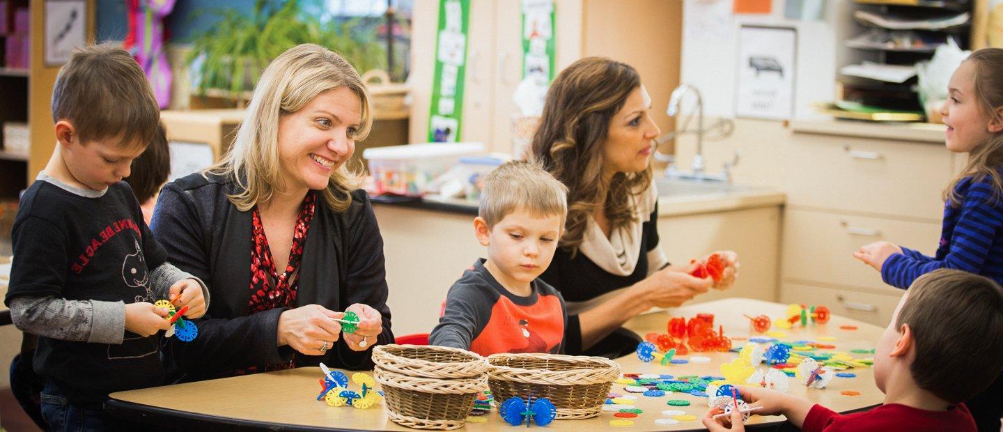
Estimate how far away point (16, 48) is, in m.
7.238
